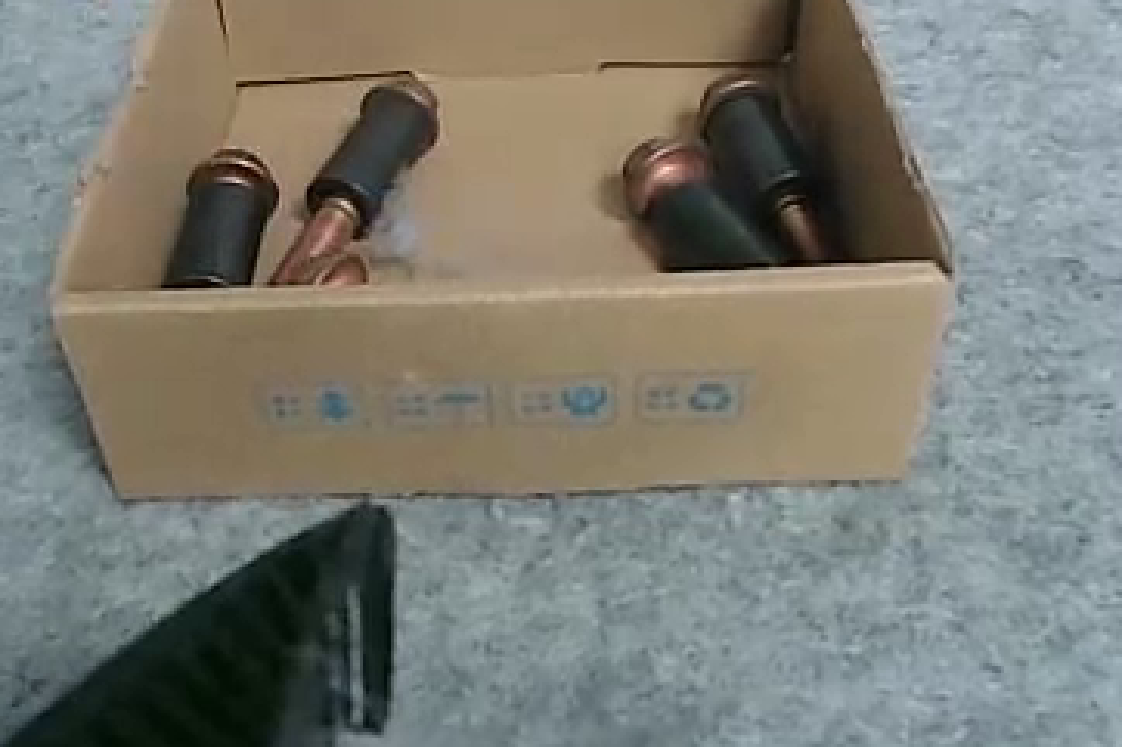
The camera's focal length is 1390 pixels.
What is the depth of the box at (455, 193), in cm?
25.6
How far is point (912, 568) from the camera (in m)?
0.249
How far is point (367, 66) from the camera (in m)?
0.374
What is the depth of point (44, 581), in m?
0.255
